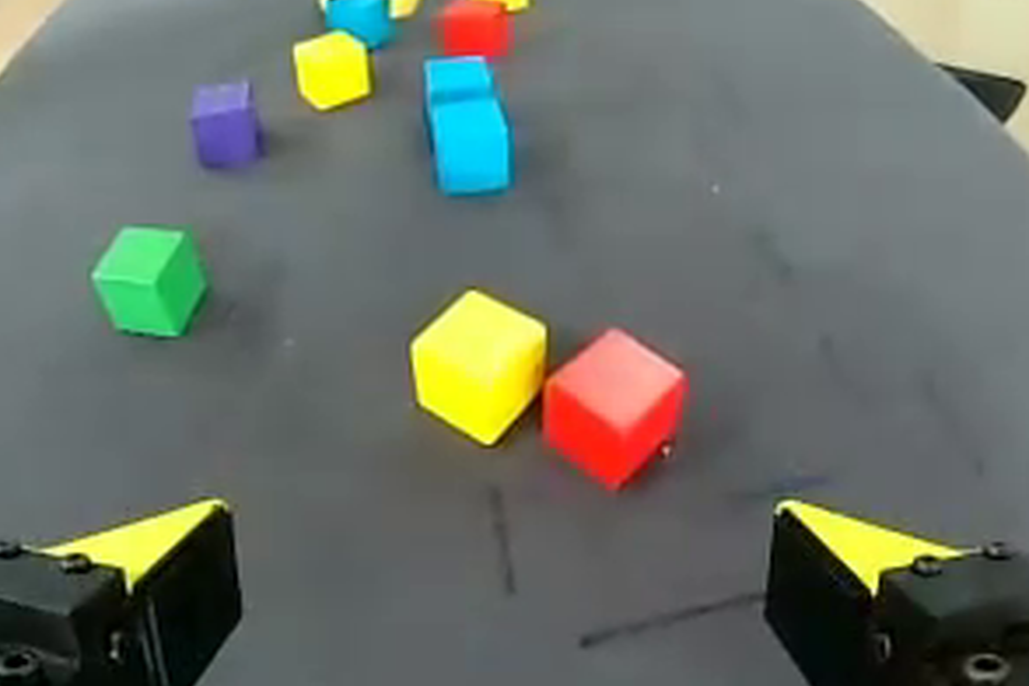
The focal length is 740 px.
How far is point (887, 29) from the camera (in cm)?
48.8
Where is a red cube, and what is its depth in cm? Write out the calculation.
Location: (614, 400)
Edges: (574, 463), (651, 350)
Apparent span = √((651 − 574)² + (463 − 350)²) = 137 px
True span ≈ 4.1 cm
Depth = focal length × true span ÷ apparent span = 740 × 4.1 ÷ 137 = 22.1 cm
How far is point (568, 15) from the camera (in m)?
0.477
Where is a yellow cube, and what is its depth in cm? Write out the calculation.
Location: (481, 358)
Edges: (441, 419), (513, 312)
Apparent span = √((513 − 441)² + (419 − 312)²) = 129 px
True span ≈ 4.1 cm
Depth = focal length × true span ÷ apparent span = 740 × 4.1 ÷ 129 = 23.5 cm
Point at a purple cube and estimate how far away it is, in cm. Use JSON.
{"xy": [222, 120], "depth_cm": 33.0}
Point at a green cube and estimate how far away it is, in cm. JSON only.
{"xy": [152, 281], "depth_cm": 23.9}
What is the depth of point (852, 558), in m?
0.083
